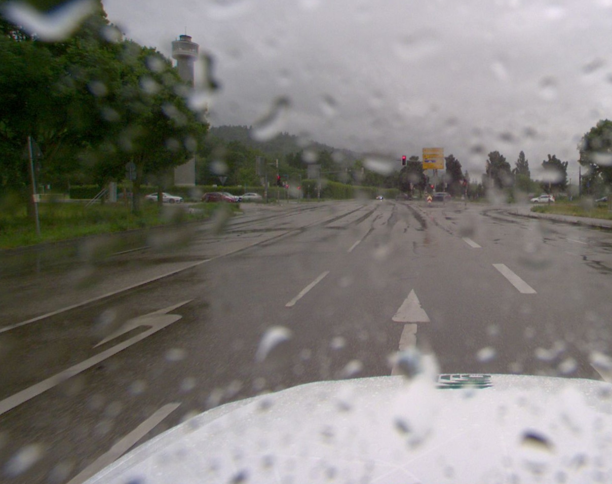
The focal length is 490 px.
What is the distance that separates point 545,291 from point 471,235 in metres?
9.39

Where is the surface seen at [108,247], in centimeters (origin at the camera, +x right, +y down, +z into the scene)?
(-702, 8, 2161)

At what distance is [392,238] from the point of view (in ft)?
52.0

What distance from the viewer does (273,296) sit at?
808 cm

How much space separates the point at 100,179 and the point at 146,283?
4890cm

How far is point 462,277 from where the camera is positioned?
27.2ft

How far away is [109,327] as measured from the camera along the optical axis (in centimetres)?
683

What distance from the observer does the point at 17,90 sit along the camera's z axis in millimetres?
22330

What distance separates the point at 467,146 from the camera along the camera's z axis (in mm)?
55964

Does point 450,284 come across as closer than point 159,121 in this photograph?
Yes

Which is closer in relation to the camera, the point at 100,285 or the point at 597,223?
the point at 100,285

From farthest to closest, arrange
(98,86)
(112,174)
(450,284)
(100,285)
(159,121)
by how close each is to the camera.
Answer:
(112,174) → (159,121) → (98,86) → (100,285) → (450,284)

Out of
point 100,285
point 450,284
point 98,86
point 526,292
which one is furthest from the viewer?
point 98,86

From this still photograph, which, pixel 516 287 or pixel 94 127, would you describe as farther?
pixel 94 127

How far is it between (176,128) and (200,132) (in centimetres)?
335

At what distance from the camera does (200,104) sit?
35853 mm

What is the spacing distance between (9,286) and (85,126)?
64.9 feet

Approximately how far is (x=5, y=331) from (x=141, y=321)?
147cm

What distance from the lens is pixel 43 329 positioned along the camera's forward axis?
7062 millimetres

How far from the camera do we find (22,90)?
2205 cm

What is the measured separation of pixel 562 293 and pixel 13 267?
16115 millimetres

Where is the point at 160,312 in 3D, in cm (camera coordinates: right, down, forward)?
(-177, 89, 743)

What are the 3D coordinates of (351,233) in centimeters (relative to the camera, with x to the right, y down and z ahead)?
(183, -30, 1872)
